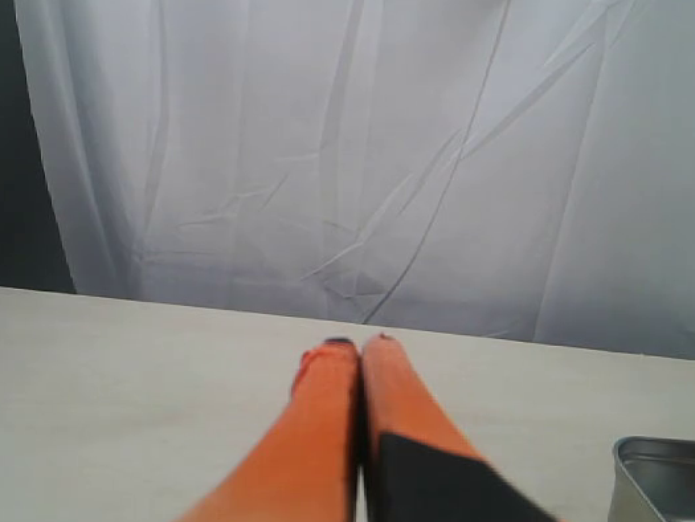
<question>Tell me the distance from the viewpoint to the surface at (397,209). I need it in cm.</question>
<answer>Approximately 78.1 cm</answer>
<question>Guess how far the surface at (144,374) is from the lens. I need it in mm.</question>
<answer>Approximately 572 mm</answer>
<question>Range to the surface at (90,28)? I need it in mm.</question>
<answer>Approximately 683 mm</answer>
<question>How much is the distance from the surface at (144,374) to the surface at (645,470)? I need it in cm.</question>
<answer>Approximately 40.2 cm</answer>
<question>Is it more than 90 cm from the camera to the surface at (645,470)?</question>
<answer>No</answer>
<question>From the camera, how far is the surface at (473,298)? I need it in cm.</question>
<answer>Approximately 82.8 cm</answer>
